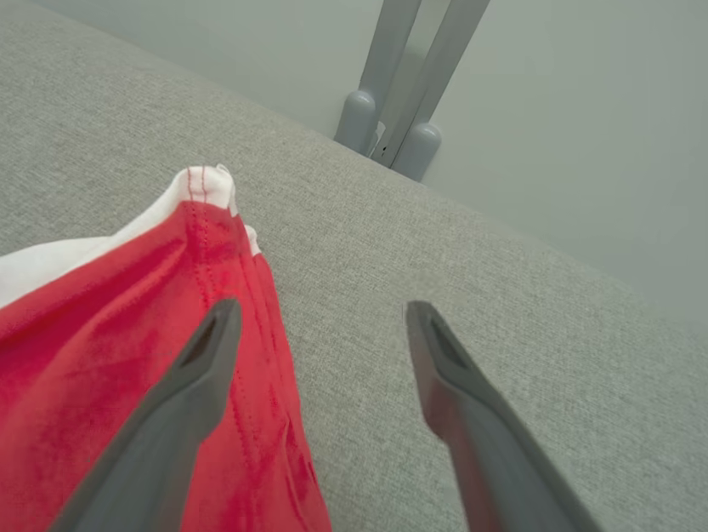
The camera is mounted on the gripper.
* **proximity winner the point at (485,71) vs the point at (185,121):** The point at (185,121).
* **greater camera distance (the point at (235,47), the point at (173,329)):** The point at (235,47).
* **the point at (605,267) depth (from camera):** 57.7 centimetres.
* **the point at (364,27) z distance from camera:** 46.6 centimetres.
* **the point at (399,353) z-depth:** 18.0 centimetres.
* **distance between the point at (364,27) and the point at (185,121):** 31.2 centimetres.
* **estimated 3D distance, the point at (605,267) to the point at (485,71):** 30.4 centimetres.
